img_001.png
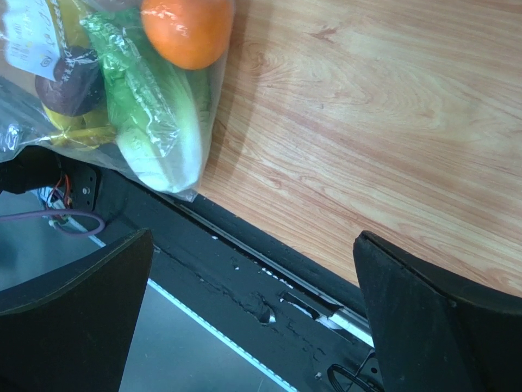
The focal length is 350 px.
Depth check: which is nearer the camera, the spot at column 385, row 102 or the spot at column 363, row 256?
the spot at column 363, row 256
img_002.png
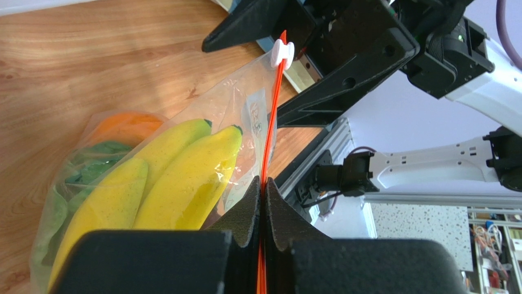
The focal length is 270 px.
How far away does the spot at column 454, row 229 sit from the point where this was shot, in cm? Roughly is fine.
around 229 cm
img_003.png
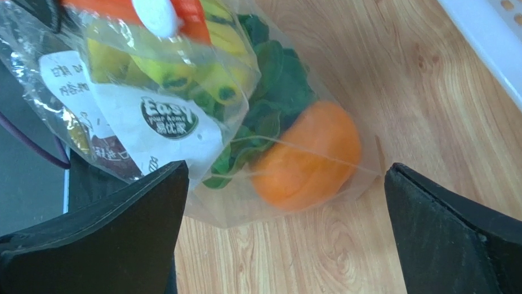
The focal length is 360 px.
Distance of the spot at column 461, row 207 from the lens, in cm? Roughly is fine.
around 9 cm
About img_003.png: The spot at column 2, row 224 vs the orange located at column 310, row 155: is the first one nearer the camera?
nope
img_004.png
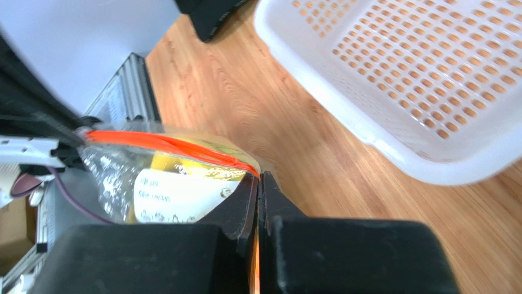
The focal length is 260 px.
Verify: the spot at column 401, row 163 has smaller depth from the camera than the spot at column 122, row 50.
yep
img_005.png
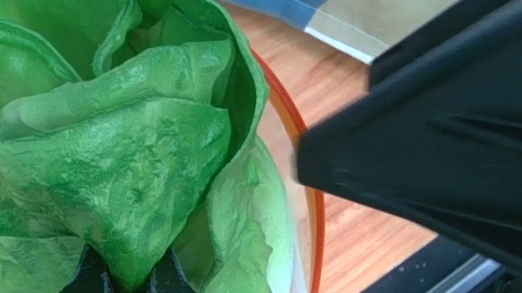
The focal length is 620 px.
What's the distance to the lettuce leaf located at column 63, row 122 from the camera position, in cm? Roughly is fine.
around 12 cm
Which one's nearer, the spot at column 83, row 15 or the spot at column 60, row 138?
the spot at column 60, row 138
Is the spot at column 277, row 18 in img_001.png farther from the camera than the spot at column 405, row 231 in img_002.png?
nope
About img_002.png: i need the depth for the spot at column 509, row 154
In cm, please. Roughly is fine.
around 39 cm
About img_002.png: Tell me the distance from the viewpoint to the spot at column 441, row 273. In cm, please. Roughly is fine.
around 3 cm
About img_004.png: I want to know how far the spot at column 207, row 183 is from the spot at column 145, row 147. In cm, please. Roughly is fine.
around 6 cm
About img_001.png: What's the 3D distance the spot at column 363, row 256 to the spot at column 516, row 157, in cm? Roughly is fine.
around 20 cm
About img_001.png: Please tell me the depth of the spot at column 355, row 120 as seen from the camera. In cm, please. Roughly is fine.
around 31 cm
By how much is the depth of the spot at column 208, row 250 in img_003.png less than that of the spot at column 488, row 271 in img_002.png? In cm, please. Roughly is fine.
365 cm
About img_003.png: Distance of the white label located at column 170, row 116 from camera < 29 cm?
yep
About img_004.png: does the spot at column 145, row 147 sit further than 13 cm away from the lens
yep
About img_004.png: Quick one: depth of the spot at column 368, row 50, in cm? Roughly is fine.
around 31 cm
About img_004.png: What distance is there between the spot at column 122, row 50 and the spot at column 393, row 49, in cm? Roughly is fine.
around 65 cm
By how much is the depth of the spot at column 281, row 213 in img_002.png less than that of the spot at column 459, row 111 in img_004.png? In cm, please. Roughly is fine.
15 cm
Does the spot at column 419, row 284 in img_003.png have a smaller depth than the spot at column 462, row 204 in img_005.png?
yep
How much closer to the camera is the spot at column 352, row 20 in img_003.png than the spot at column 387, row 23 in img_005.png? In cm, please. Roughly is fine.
15 cm
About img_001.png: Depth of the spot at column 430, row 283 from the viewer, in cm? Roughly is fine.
around 9 cm
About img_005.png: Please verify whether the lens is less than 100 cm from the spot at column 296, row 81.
yep
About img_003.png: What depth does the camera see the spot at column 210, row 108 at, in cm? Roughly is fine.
around 16 cm
